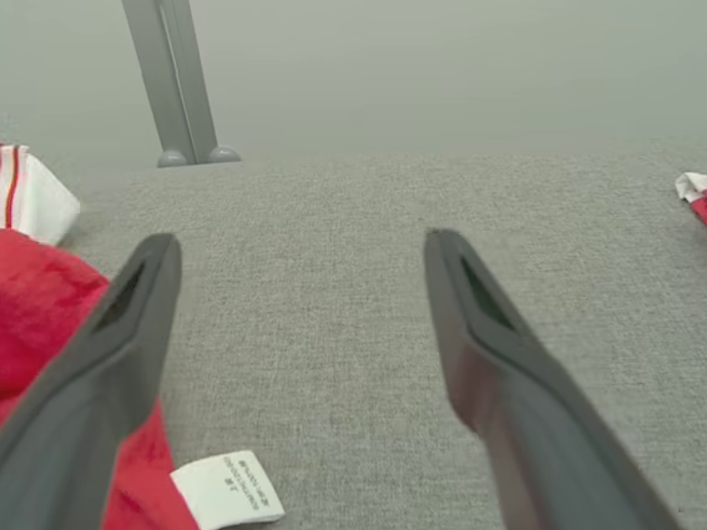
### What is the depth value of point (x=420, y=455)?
223 millimeters

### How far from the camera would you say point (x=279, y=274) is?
304 millimeters

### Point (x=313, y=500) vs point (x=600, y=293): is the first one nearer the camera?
Yes

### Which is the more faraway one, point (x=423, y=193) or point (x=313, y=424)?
Point (x=423, y=193)

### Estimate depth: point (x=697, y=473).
215 millimeters

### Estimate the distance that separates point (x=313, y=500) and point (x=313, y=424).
30 millimeters

